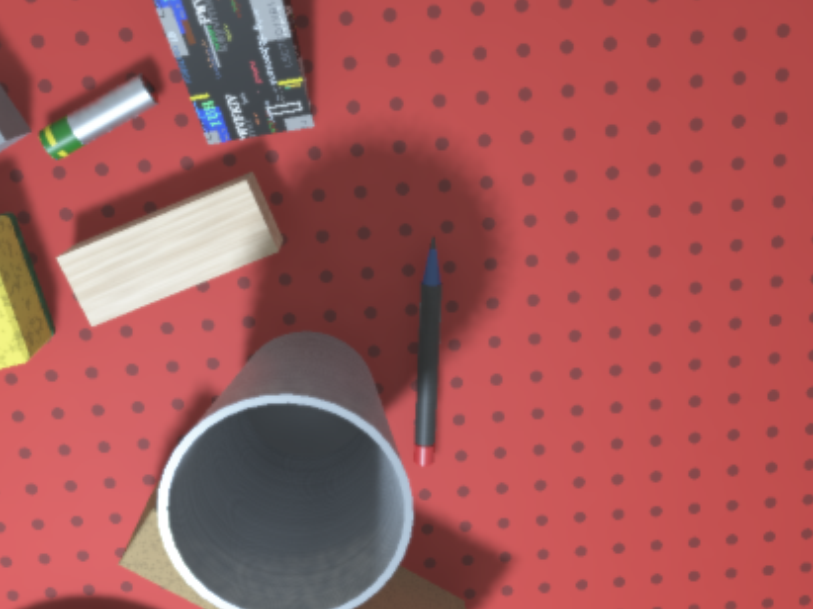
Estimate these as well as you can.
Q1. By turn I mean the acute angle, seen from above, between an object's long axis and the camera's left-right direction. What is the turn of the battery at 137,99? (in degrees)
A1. roughly 28°

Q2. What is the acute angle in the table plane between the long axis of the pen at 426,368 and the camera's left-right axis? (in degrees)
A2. roughly 88°

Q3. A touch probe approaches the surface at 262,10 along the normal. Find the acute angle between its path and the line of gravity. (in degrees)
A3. roughly 38°

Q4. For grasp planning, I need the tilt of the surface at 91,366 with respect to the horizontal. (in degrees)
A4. roughly 0°

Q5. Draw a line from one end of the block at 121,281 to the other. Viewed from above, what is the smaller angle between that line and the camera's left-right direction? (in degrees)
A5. roughly 22°

